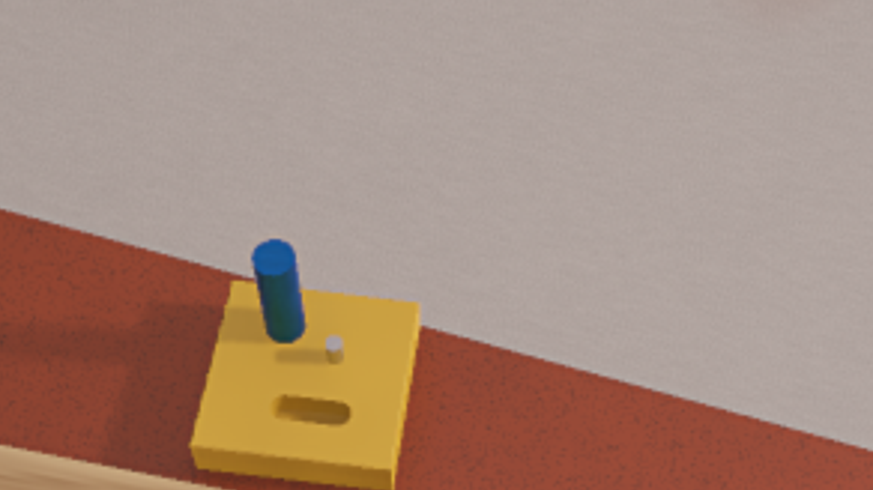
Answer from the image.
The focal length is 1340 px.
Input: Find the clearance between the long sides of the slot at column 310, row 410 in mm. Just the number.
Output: 9
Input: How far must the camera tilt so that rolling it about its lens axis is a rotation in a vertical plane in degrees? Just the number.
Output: 57
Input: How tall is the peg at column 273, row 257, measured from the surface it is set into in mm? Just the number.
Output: 46
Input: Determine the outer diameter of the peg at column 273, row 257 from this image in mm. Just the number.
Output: 14
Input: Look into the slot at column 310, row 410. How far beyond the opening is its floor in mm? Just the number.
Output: 11
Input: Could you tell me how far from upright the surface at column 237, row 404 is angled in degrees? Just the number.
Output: 90
